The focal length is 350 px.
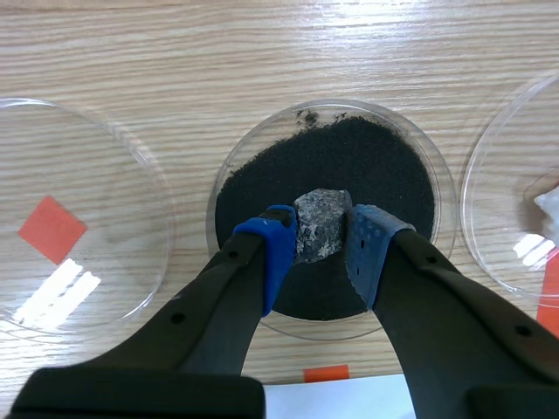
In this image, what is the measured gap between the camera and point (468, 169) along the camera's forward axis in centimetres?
13.6

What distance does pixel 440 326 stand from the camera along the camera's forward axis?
92 millimetres

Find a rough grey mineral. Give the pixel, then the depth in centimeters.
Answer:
[320, 225], 14.9 centimeters

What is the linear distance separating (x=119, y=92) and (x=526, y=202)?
0.165 m

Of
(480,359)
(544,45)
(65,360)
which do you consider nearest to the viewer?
(480,359)

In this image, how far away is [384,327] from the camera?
4.94 inches

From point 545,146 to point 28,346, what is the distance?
23.0cm

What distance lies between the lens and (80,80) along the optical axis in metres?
0.122

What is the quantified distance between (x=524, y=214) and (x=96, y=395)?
0.522ft

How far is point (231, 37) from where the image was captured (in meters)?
0.120

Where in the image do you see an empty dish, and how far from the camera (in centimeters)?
(79, 219), 13.4 centimeters

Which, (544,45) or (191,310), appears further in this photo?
(544,45)

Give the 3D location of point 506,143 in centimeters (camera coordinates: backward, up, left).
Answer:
(-13.4, 2.9, -8.8)

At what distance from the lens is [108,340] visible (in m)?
0.148

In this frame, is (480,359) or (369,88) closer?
(480,359)

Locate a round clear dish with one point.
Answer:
(229,167)

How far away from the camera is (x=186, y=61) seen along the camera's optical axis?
122 mm

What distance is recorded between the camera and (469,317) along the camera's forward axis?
8.1 centimetres

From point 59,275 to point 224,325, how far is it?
0.296 feet

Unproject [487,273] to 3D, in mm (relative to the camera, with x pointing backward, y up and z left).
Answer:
(-148, -25, -89)
